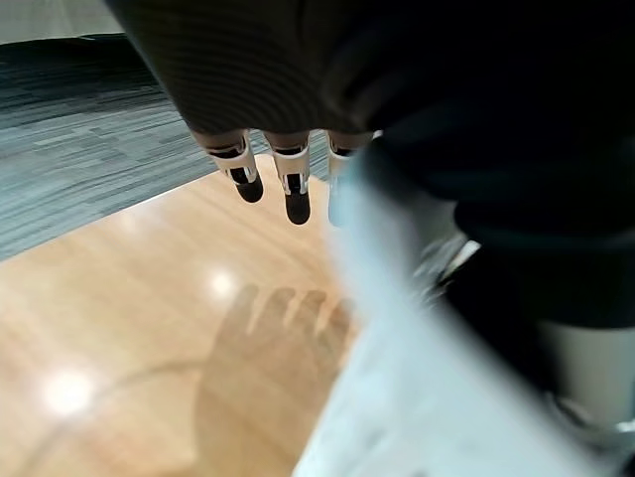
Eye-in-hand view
Question: Which is more close to camera, the spot at (x=246, y=139) or the spot at (x=319, y=102)?
Answer: the spot at (x=319, y=102)

Question: So how far away from us is the spot at (x=469, y=371) in this picture? (in metres)
Answer: about 0.078 meters

Question: What depth does the camera see the spot at (x=226, y=86) at? (in metres)
Answer: about 0.067 meters

Question: Distance from camera to the spot at (x=190, y=78): does it exceed 0.2 meters? Return a boolean.
Answer: false

Question: How far off is the spot at (x=608, y=351) from whoever took this picture? (in metres)
Answer: about 0.069 meters

